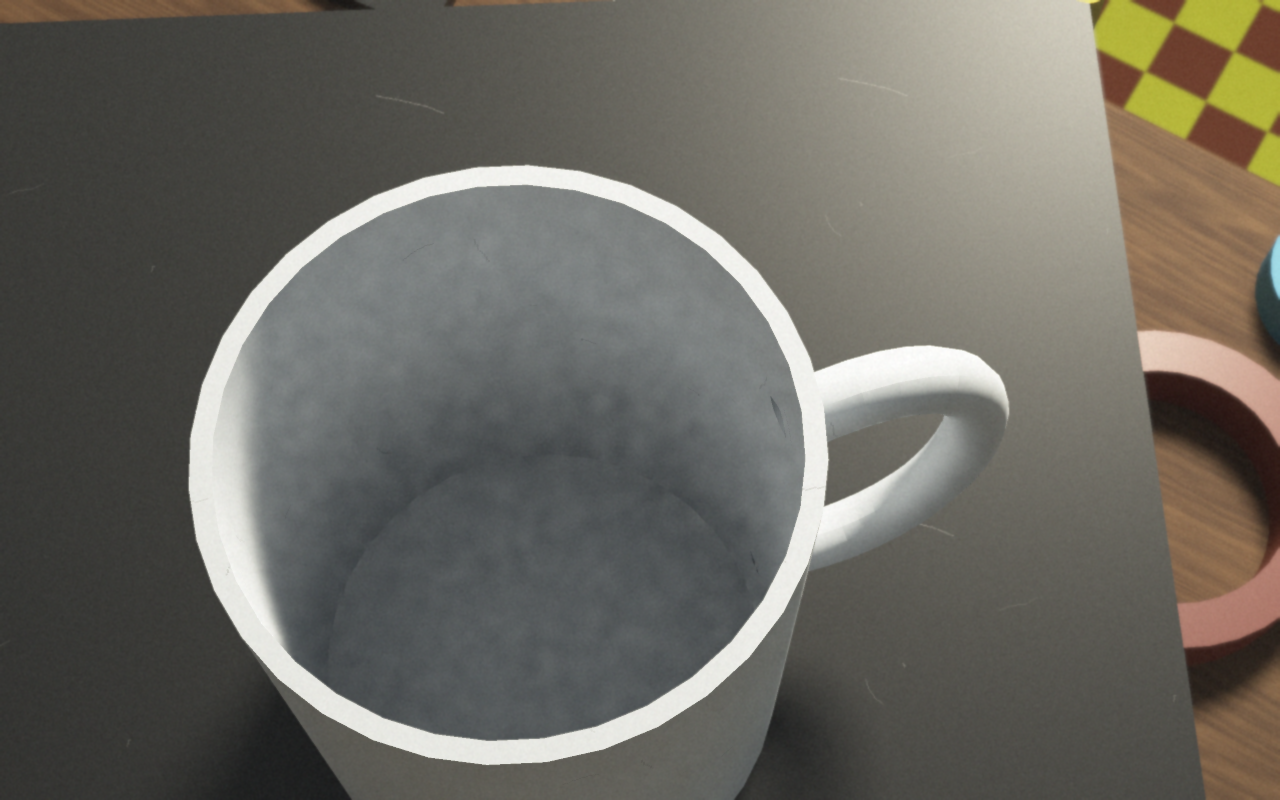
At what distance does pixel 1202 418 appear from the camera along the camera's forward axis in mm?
662

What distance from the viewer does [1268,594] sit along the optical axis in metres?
0.615

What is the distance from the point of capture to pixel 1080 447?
0.392 m

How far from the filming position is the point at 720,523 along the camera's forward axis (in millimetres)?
373

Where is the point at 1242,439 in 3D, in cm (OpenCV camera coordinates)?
(19.3, 1.3, 65.4)

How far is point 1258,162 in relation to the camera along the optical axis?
1513mm

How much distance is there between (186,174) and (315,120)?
0.028m

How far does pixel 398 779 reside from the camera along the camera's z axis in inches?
10.98

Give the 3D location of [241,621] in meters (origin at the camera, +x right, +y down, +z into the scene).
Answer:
(-0.051, 0.028, 0.263)

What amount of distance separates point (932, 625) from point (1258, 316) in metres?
0.340

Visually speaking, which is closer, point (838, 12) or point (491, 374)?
point (491, 374)

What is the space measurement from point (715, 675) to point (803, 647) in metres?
0.119

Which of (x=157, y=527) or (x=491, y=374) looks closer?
(x=491, y=374)

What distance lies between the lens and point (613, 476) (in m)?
0.385

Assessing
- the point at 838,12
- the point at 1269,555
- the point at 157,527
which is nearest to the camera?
the point at 157,527

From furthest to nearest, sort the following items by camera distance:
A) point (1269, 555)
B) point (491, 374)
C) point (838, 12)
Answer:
point (1269, 555)
point (838, 12)
point (491, 374)

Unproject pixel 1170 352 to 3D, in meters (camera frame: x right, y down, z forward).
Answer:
(0.167, -0.015, 0.645)

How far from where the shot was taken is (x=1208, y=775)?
619mm

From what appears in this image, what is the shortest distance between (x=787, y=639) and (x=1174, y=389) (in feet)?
1.278

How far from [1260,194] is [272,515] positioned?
0.471m

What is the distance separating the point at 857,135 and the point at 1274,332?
303mm

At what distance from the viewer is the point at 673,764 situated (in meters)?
0.286
